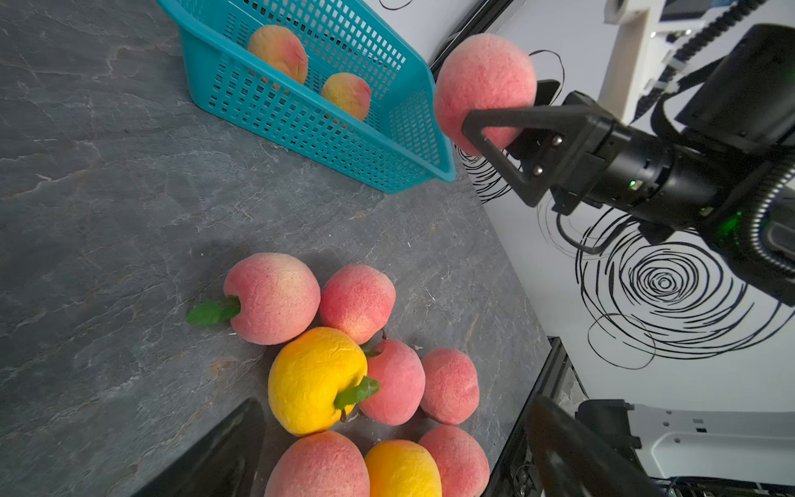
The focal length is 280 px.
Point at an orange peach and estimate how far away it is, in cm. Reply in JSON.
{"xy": [346, 90], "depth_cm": 38.3}
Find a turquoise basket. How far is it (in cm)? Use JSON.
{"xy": [393, 150], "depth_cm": 33.3}
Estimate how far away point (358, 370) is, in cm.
22.9
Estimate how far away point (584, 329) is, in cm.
66.6
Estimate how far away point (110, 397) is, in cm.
18.2
